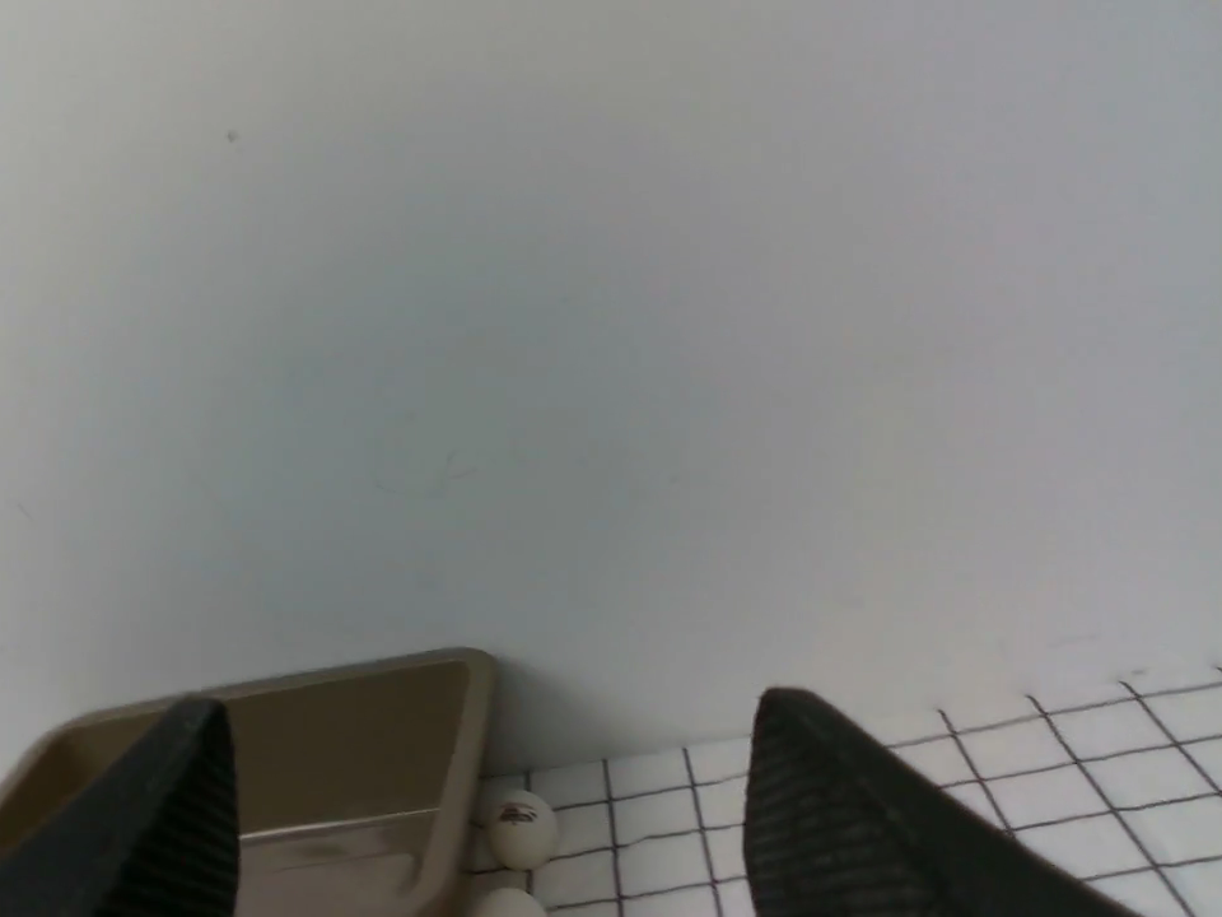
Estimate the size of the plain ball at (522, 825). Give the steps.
Physical span: about 4.0 cm
Edge pixels: (522, 791), (522, 869)
Span in pixels = 869 - 791 = 78 px
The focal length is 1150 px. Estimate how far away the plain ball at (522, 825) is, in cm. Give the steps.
Distance from the camera = focal length * physical span / span in pixels = 1150 * 4.0 / 78 = 59.0 cm
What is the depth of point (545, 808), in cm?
62.4
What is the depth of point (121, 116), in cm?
57.7
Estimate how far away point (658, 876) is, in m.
0.597
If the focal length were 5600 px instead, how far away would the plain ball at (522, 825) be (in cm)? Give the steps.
Distance from the camera = focal length * physical span / span in pixels = 5600 * 4.0 / 78 = 287.2 cm
